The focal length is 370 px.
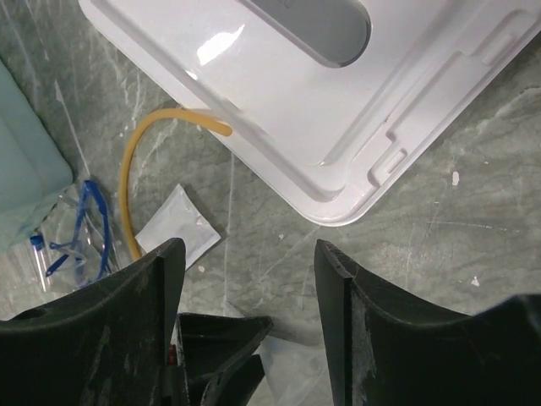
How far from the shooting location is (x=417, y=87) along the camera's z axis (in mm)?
196

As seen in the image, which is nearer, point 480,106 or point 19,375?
point 19,375

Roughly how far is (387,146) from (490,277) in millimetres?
101

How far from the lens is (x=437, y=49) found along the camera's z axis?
18.6 centimetres

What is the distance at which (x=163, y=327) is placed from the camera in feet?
0.374

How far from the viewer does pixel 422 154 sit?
21.9cm

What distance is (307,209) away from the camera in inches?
10.03

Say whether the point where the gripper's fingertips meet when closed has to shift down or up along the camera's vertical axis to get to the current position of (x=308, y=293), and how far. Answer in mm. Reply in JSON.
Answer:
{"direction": "down", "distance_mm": 53}

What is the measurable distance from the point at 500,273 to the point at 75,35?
0.384 m

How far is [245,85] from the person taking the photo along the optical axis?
24.4cm

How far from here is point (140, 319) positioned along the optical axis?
9.4cm

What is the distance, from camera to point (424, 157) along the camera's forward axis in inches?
8.61

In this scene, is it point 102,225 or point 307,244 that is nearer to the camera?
point 307,244

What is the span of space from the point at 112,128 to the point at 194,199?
0.358 feet

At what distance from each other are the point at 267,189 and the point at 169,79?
10.9 cm

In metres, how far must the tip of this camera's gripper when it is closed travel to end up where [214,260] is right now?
0.189

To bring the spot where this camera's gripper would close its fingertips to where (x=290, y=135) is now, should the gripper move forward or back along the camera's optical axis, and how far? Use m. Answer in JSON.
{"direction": "forward", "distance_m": 0.091}

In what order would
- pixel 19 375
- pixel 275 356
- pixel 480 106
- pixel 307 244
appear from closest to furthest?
pixel 19 375, pixel 480 106, pixel 307 244, pixel 275 356

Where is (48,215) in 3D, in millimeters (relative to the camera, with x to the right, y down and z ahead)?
(-272, 15, 441)

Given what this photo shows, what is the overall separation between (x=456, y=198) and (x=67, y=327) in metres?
0.214

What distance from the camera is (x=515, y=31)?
17.0 centimetres

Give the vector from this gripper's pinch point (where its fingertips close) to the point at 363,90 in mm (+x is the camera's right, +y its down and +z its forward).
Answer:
(61, -82, 60)

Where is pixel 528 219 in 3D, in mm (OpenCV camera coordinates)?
(142, 9, 203)

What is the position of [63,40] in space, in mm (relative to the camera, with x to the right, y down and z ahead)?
(-193, -152, 335)

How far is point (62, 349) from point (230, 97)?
0.218m

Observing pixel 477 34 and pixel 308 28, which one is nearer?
pixel 477 34

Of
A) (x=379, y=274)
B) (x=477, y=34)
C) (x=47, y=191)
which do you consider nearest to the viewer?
(x=477, y=34)
